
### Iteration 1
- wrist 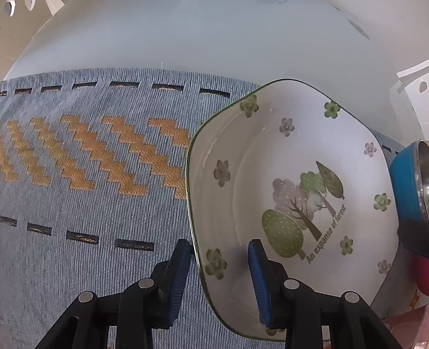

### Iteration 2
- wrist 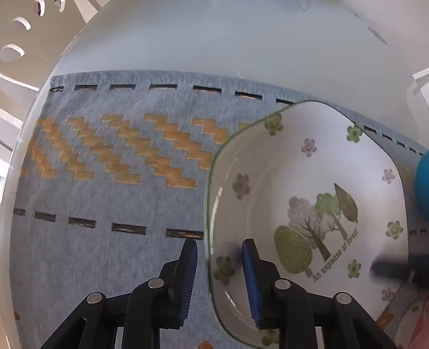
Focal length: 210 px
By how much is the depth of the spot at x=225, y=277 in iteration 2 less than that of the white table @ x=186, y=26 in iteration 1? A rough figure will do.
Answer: 4 inches.
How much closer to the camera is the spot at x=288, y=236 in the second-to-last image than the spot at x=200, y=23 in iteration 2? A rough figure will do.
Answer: 3 inches.
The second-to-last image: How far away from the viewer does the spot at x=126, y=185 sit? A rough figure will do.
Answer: 5 inches.
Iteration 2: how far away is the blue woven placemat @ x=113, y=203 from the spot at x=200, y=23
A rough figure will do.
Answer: 9 inches.
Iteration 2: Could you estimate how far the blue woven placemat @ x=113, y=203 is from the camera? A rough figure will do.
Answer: 5 inches.
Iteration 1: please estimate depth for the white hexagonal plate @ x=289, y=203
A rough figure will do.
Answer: 5 inches.
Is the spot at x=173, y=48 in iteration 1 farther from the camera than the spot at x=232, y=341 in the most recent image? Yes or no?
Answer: Yes.
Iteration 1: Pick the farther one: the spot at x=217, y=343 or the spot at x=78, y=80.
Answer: The spot at x=78, y=80.
